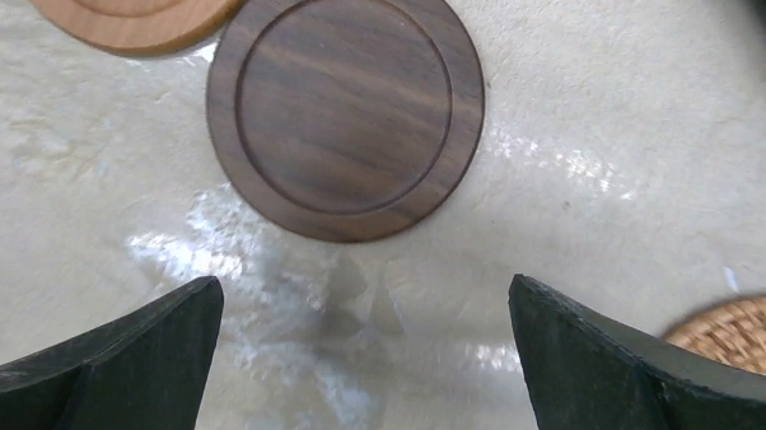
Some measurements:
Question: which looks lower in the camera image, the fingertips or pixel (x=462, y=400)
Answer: pixel (x=462, y=400)

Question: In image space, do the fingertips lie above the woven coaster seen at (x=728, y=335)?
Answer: yep

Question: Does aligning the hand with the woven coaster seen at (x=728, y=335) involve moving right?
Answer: yep

